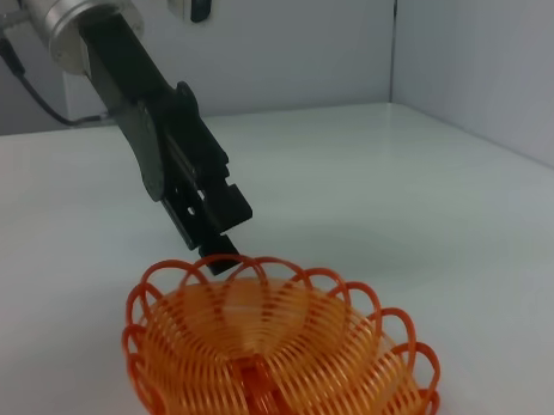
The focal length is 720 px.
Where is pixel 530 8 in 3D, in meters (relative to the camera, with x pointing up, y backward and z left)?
(0.178, -0.649, -0.227)

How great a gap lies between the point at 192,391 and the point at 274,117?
0.55m

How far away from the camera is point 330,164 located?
67.1cm

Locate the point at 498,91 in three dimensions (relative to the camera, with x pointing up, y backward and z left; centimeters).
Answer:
(11.3, -70.5, -21.6)

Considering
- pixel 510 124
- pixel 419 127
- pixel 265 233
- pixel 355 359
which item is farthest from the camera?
pixel 419 127

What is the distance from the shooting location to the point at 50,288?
0.44 metres

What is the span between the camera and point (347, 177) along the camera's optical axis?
0.63 metres

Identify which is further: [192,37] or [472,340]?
[192,37]

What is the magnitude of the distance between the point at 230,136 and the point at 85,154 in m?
0.15

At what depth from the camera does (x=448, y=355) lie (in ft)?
1.22

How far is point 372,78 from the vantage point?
2.911 feet

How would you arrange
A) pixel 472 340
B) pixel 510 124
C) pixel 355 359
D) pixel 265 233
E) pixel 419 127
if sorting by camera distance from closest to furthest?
1. pixel 355 359
2. pixel 472 340
3. pixel 265 233
4. pixel 510 124
5. pixel 419 127

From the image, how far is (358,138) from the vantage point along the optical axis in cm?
75.4

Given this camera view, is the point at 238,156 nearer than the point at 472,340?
No

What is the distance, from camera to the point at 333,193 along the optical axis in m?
0.60

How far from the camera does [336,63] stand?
34.14 inches

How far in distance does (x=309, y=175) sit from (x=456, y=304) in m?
0.25

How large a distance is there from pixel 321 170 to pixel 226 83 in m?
0.23

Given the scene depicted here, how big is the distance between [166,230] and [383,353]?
24.7 cm

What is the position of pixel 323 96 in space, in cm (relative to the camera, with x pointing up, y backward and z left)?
(13.5, -87.7, -5.7)

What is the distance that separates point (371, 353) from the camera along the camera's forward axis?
326 millimetres

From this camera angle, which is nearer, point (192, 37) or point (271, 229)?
point (271, 229)

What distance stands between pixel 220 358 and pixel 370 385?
7.7 cm
